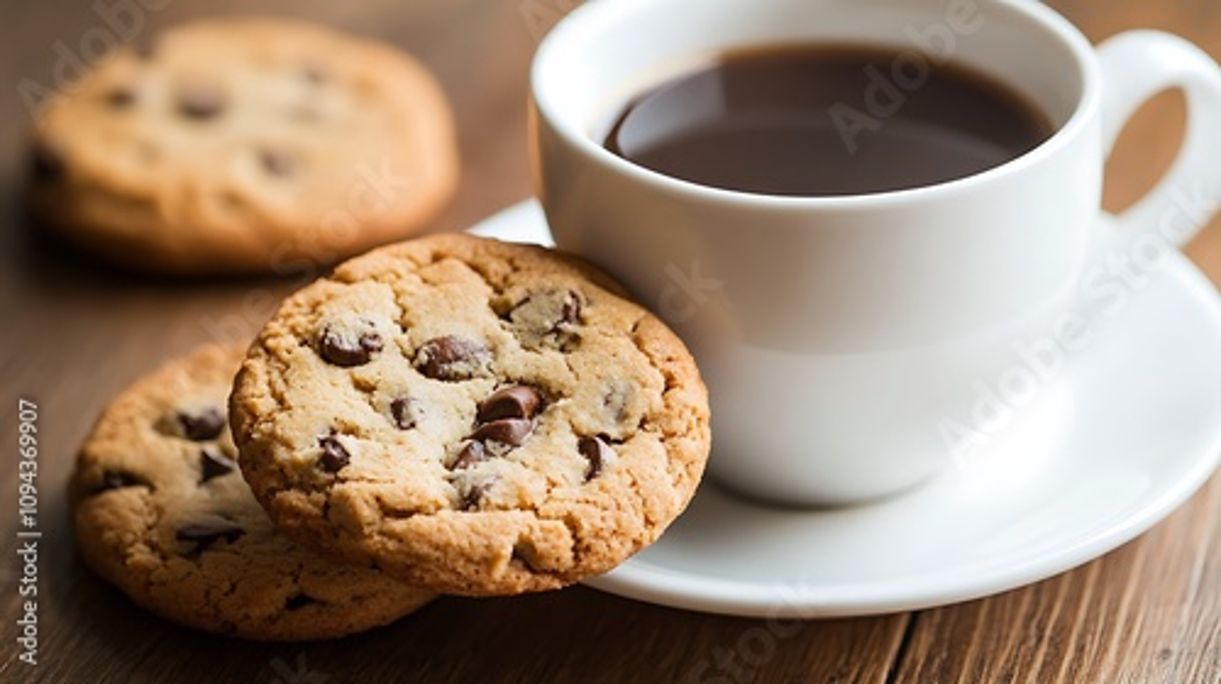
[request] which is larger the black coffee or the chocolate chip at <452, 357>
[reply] The black coffee, by longest dimension.
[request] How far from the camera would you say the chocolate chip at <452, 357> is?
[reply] 0.366 meters from the camera.
